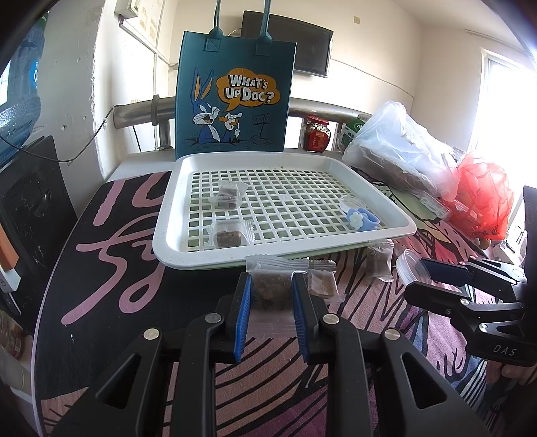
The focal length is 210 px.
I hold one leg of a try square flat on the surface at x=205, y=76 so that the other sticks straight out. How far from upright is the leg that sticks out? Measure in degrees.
Approx. 87°
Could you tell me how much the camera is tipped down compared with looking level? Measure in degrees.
Approx. 35°
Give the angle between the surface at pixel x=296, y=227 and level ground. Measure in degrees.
Approx. 3°
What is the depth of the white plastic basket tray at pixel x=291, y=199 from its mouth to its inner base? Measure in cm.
Approx. 2.7 cm
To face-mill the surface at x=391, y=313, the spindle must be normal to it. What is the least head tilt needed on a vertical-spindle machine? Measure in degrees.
Approx. 0°
